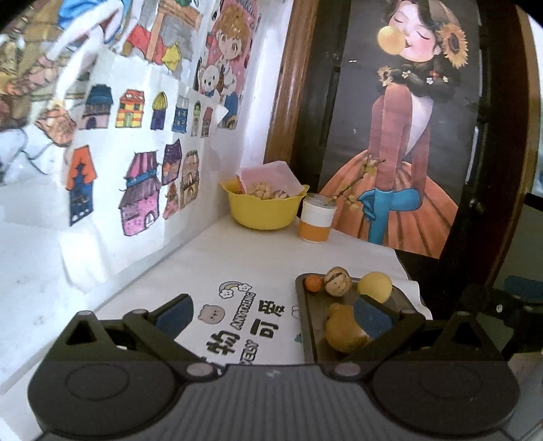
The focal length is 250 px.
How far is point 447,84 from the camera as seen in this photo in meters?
0.675

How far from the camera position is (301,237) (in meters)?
0.616

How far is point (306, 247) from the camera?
0.575 m

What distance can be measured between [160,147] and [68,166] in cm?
14.5

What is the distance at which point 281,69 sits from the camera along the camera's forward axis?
608mm

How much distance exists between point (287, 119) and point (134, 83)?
1.642ft

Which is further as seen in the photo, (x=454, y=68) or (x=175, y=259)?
(x=454, y=68)

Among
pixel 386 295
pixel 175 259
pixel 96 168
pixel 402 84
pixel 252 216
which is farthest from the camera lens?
pixel 402 84

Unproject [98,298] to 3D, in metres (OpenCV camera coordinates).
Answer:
(-0.223, 0.081, 0.258)

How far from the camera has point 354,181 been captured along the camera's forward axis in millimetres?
868

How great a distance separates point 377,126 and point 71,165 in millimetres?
908

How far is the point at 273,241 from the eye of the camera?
570 mm

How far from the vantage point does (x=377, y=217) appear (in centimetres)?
91.0

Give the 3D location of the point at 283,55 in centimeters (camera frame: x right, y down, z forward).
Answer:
(3.0, -51.7, 59.3)

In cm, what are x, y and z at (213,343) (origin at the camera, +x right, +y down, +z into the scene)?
(-6.8, 12.4, 26.4)

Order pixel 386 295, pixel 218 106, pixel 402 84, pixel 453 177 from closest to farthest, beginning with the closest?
pixel 386 295 < pixel 218 106 < pixel 402 84 < pixel 453 177

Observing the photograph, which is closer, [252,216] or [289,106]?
[252,216]

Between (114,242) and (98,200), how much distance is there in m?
0.060

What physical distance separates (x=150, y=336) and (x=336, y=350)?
0.870 feet

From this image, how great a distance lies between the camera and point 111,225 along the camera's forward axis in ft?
0.850

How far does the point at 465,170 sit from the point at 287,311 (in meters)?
0.942

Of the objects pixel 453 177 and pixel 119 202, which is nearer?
pixel 119 202

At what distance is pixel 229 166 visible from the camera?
641 millimetres
